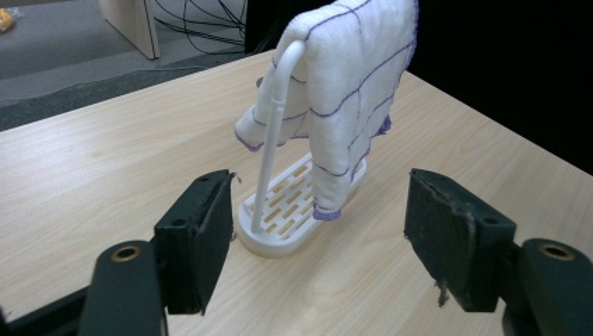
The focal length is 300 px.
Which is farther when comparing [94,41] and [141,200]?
[94,41]

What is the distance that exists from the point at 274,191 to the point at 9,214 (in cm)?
23.1

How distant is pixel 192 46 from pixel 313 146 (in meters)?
1.75

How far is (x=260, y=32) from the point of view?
144.0 centimetres

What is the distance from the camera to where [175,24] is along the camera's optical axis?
5.954ft

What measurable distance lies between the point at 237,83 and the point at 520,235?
1.344ft

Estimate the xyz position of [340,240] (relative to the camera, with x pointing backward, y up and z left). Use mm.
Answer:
(-297, -70, -43)

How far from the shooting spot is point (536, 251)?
6.4 centimetres

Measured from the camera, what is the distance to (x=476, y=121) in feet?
1.59

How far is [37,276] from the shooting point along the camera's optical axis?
0.23m

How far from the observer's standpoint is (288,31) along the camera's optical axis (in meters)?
0.15

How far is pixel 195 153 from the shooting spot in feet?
1.12

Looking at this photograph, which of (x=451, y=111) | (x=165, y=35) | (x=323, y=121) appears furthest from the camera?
(x=165, y=35)

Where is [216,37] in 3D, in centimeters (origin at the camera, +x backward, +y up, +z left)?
(-180.2, 78.1, 48.0)

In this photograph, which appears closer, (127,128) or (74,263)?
(74,263)

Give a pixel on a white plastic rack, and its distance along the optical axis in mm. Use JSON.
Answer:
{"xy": [280, 210], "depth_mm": 295}

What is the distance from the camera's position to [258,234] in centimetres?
25.8

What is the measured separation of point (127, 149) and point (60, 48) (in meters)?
1.60
